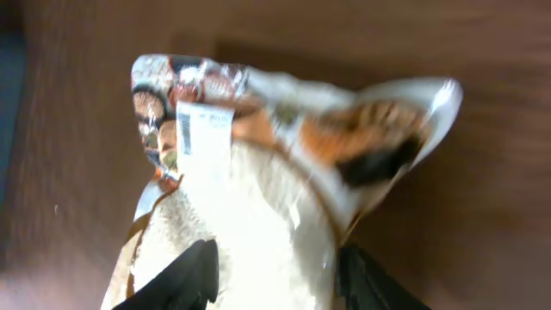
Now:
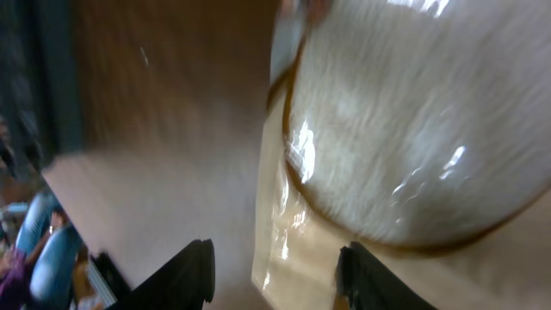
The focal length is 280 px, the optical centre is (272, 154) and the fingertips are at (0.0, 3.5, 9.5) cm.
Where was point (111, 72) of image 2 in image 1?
[30, 211]
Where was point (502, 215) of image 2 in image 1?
out of view
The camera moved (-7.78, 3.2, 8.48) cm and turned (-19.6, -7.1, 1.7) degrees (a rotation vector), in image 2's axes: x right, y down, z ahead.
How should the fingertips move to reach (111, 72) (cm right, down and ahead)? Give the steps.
Match in image 1: (30, 211)
Lens distortion: small
Corrected for the turn = (30, 211) rotated by (19.6, 7.1, -1.7) degrees = (88, 119)
Parallax in y = 119 - 72 = 47 px
Pixels from centre = 119 - 154 = -35 px
Depth = (focal length * move down - pixels from centre * move ahead) / parallax = (280 * 3.2 - (-35) * 8.48) / 47 = (896 - (-296.8)) / 47 = 1192.8 / 47 = 25.4 cm
Right of the camera: about -14.8 cm
Down from the camera: about -7.4 cm
Offset = (right, down, depth) - fingertips = (-14.8, -7.4, 25.4) - (0.0, 3.5, 9.5) = (-14.8, -10.9, 15.9) cm
Between the fingers? no
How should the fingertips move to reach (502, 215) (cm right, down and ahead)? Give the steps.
Match in image 1: out of view, so can't triangulate
Estimated depth: about 9.0 cm
Right of the camera = (x - centre x) * depth / focal length = (502 - 272) * 9.0 / 280 = 7.4 cm
Down from the camera = (y - centre y) * depth / focal length = (215 - 154) * 9.0 / 280 = 2.0 cm
Offset = (right, down, depth) - fingertips = (7.4, 2.0, 9.0) - (0.0, 3.5, 9.5) = (7.4, -1.5, -0.5) cm
Between the fingers? no
